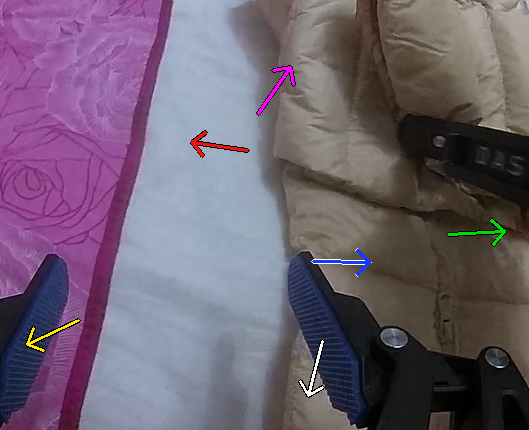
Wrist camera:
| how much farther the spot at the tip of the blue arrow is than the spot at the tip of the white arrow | 35 mm. |
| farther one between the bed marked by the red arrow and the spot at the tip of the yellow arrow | The bed marked by the red arrow. |
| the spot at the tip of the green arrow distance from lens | 208 mm. |
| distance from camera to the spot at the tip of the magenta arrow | 195 mm. |
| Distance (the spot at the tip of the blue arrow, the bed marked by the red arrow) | 112 mm. |
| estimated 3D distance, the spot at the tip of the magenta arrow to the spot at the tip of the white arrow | 158 mm. |
